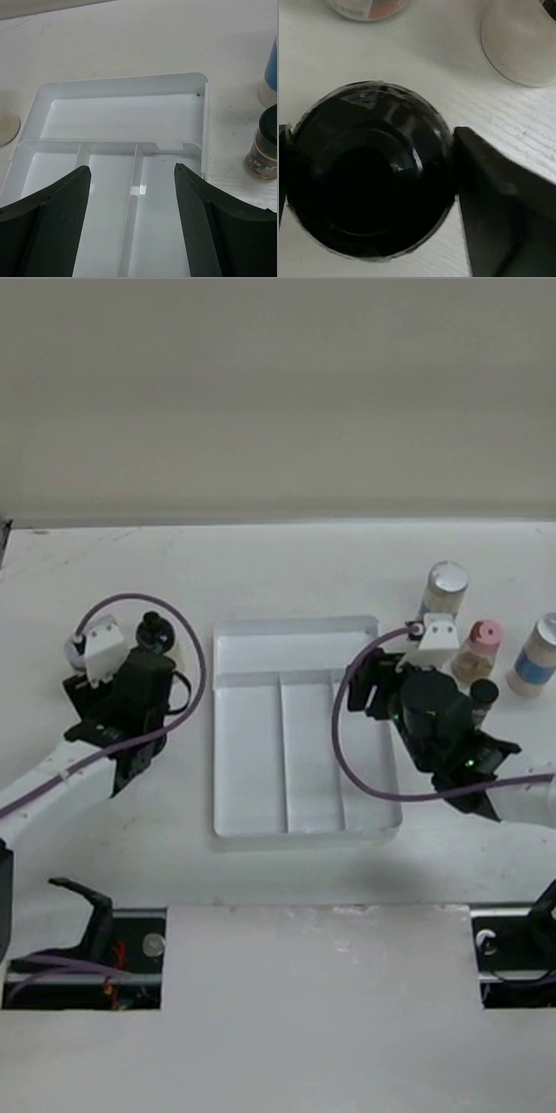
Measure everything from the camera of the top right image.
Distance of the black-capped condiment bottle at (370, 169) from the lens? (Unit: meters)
0.109
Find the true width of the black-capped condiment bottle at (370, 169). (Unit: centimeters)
5.0
